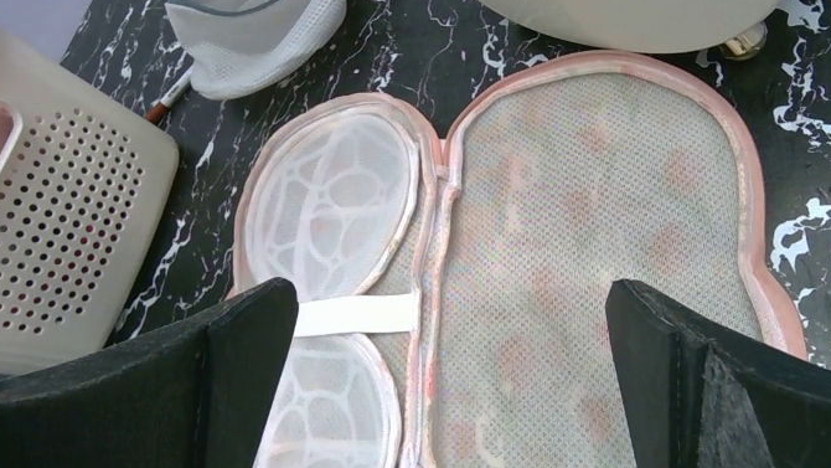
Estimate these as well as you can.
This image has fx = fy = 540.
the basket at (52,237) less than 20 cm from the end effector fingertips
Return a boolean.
False
